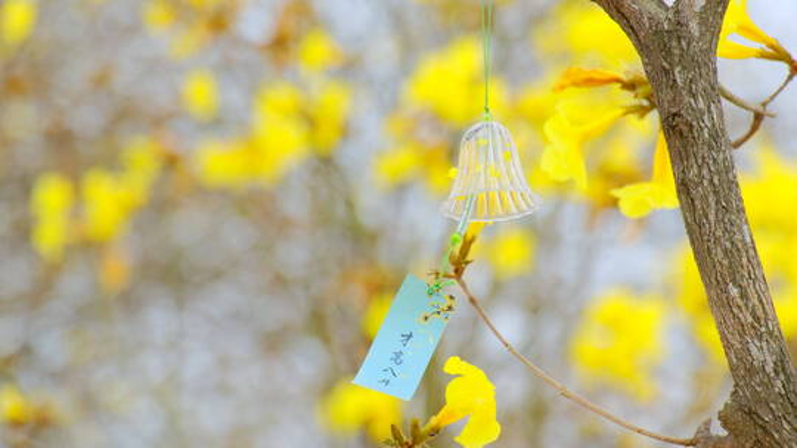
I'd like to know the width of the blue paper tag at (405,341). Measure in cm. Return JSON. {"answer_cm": 3.6}
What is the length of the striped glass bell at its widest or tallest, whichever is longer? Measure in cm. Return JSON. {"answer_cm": 6.6}
